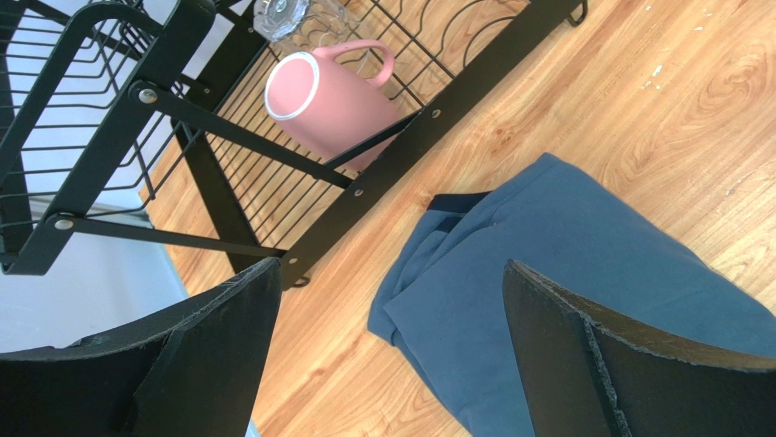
Seen from the camera, would moving leftward make the gripper's sideways miss of the pink mug worse? No.
From the camera's view, to sweep the pink mug away from the gripper, do you sweep to the left? Yes.
